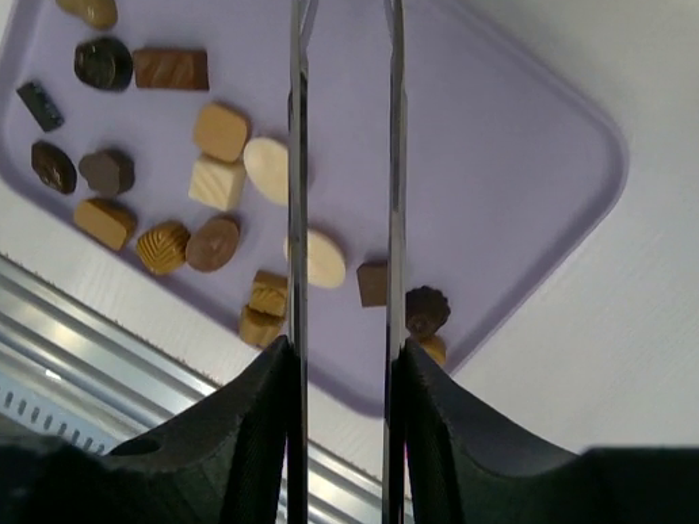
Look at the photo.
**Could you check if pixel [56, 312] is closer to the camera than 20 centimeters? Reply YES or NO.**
NO

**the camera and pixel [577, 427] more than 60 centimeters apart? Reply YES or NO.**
NO

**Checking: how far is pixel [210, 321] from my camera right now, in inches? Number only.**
12.9

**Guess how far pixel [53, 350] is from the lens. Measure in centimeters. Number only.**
37.1

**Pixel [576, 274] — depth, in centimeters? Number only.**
29.1

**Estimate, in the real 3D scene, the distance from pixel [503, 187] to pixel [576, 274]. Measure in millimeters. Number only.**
66

